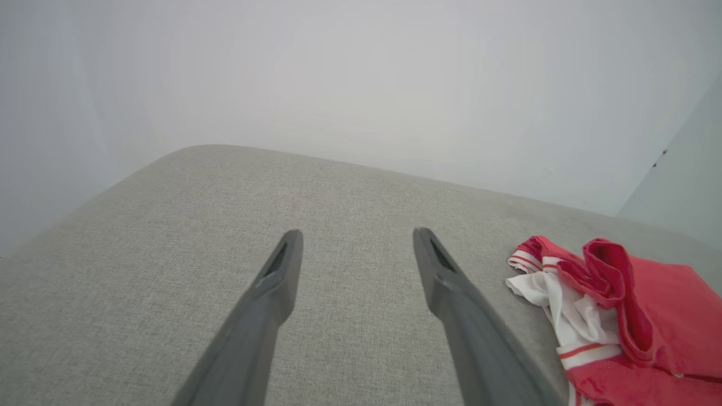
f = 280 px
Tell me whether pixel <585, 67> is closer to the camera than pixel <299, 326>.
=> No.
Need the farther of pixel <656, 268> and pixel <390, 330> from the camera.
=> Pixel <656, 268>.
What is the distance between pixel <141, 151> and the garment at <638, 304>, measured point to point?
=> 0.927 m.
